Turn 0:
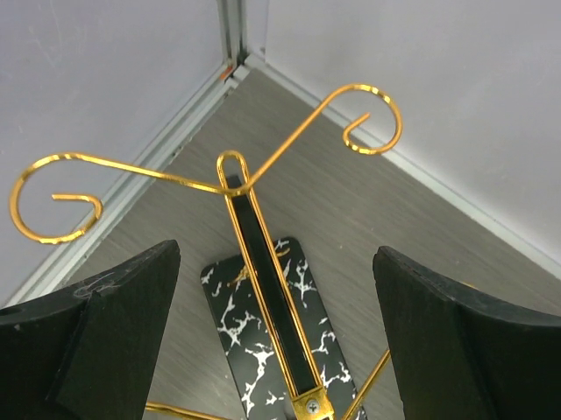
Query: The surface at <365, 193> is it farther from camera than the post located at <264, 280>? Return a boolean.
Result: True
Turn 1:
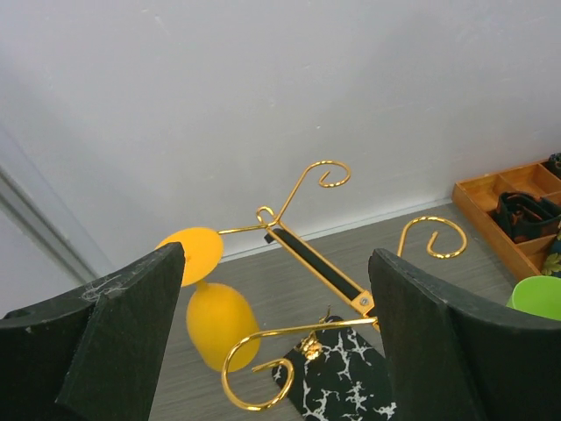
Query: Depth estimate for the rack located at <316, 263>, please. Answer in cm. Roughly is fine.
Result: 32 centimetres
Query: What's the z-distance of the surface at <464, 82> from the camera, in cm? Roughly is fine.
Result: 56 centimetres
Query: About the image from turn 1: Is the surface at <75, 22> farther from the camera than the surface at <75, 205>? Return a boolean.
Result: False
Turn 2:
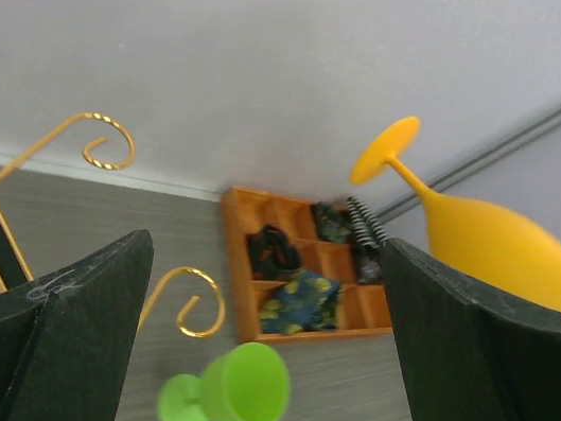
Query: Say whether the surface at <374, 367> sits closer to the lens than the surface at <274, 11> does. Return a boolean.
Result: False
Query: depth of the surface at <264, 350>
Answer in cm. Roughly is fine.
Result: 47 centimetres
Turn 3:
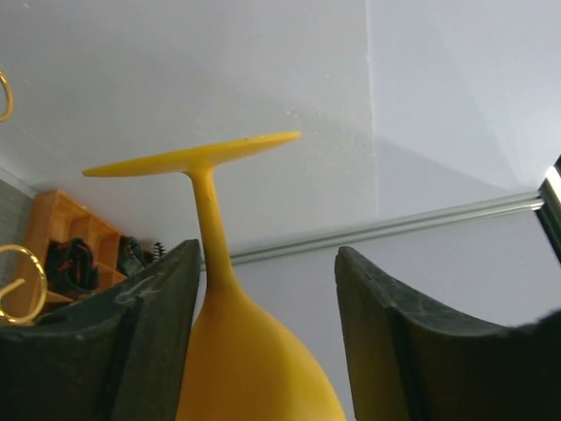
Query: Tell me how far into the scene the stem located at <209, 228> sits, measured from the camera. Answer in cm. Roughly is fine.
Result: 14 centimetres
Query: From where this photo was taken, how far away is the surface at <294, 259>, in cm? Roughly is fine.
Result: 95 centimetres
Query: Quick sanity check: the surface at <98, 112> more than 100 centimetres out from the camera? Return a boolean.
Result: False
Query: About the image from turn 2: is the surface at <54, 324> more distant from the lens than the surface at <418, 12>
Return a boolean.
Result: False
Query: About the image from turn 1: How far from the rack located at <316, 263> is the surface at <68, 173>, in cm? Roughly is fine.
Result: 43 centimetres
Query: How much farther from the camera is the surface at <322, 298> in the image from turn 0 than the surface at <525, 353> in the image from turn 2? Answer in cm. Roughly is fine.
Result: 40 centimetres
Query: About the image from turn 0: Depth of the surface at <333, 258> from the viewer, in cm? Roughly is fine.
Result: 49 centimetres
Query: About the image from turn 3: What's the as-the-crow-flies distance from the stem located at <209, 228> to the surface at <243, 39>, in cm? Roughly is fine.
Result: 37 centimetres
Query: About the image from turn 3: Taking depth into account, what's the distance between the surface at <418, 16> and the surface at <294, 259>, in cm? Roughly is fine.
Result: 63 centimetres
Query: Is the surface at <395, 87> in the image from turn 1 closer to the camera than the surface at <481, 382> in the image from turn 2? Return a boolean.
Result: False
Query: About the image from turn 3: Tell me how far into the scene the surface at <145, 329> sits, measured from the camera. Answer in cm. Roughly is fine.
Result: 8 centimetres
